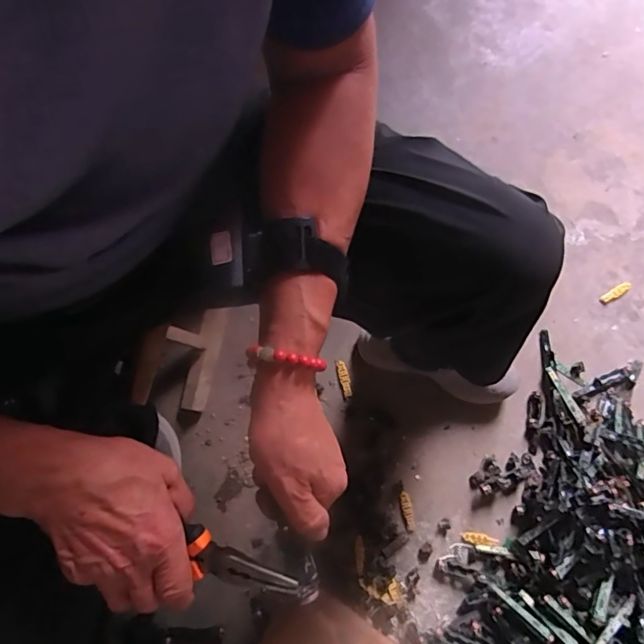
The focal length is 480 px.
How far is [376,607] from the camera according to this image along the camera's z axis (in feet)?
2.36

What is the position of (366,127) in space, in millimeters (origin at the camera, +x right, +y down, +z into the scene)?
(30, -132, 325)

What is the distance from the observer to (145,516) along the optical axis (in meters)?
0.31

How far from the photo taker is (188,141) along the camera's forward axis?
300 mm

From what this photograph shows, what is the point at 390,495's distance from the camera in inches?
29.62

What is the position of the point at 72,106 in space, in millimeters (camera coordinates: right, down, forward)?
(-131, -113, 253)

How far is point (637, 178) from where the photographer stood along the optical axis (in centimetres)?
85.9

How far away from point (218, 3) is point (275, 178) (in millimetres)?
106

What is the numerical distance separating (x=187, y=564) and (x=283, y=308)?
0.19m

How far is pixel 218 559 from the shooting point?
1.072ft

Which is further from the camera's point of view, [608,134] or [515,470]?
[608,134]

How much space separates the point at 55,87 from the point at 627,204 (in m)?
0.93

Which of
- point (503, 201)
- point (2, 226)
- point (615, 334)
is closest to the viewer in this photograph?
point (2, 226)

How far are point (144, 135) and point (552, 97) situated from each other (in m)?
0.88

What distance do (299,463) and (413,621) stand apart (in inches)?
22.88

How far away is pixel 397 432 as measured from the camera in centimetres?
77.5

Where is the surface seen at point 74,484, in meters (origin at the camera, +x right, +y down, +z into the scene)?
(-0.151, 0.099, 0.292)

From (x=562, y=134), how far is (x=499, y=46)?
199 mm

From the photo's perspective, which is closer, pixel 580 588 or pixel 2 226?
pixel 2 226

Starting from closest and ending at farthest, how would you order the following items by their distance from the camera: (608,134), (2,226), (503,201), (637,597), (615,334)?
(2,226) → (503,201) → (637,597) → (615,334) → (608,134)

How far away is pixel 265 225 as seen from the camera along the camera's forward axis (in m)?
0.33

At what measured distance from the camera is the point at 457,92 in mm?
886

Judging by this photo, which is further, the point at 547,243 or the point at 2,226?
the point at 547,243
